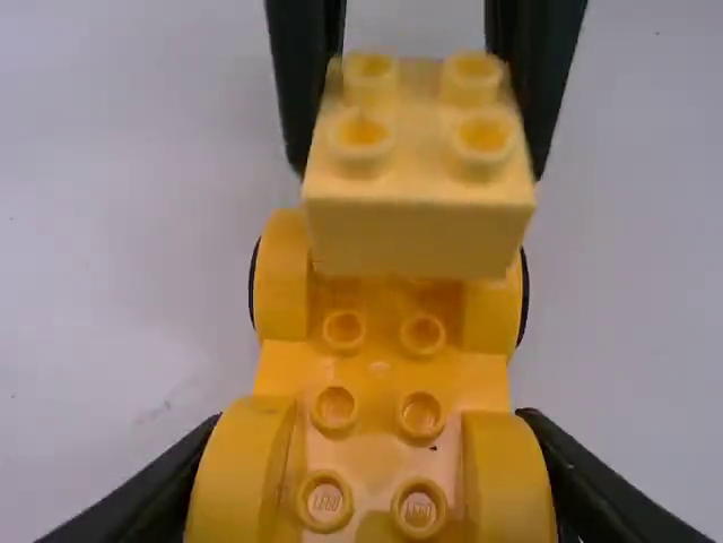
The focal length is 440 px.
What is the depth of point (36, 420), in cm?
10.7
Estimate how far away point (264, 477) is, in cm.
6.8
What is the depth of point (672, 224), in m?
0.138
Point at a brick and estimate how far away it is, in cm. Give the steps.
Location: (417, 233)
Edges: (306, 166), (531, 166)
Apparent size = 531 − 306 = 225 px
Actual size ≈ 3.2 cm
Depth = focal length × actual size ÷ apparent size = 440 × 3.2 ÷ 225 = 6.3 cm
